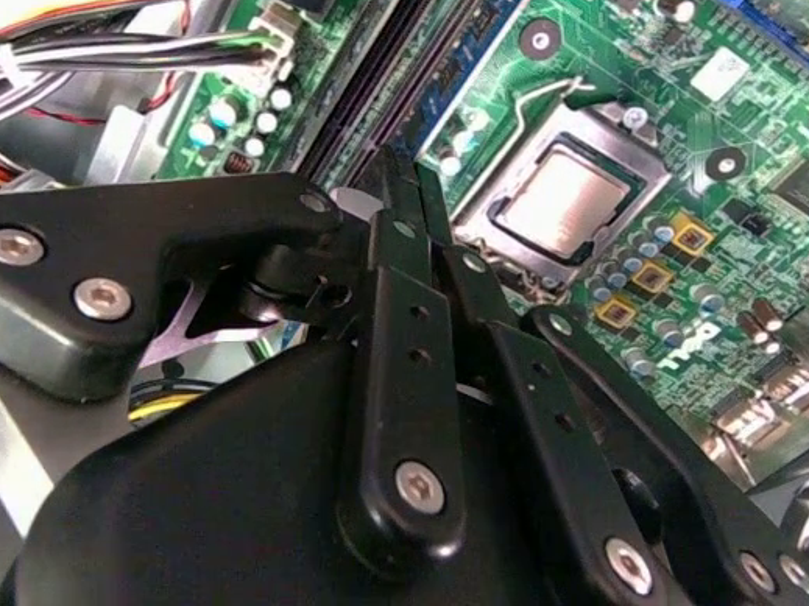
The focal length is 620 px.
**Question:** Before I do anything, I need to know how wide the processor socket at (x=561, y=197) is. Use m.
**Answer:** Approximately 0.057 metres.

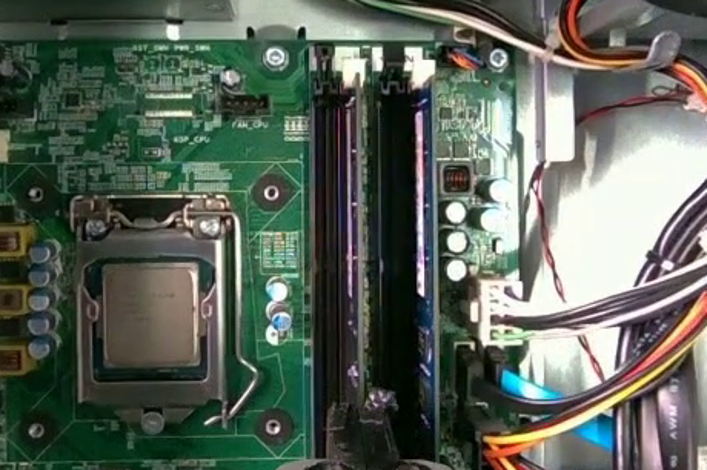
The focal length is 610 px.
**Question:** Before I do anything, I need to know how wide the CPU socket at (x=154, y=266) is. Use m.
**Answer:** Approximately 0.046 metres.

